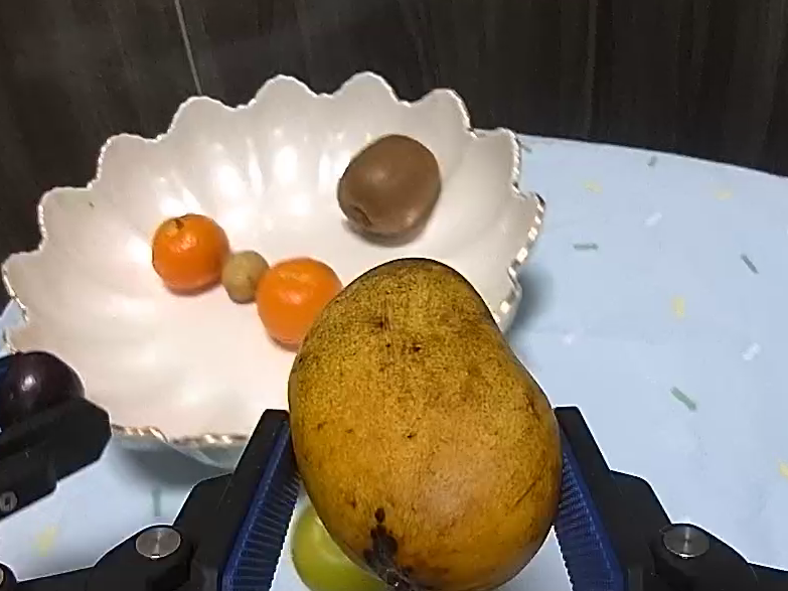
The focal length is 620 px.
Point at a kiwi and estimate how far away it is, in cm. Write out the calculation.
Position in the image: (390, 186)
Edges: (362, 237), (417, 141)
Size in the image = √((417 - 362)² + (237 - 141)²) = 111 px
Real size ≈ 6.4 cm
Distance = focal length · real size / size in the image = 620 · 6.4 / 111 = 35.7 cm
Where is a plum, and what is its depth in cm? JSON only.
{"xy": [38, 383], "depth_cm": 13.2}
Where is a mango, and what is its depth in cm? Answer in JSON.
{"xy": [426, 433], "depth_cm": 9.5}
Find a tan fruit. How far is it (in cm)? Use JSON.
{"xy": [245, 274], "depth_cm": 32.6}
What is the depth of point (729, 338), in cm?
29.6
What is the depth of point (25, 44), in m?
0.453
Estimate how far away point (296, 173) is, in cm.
40.8
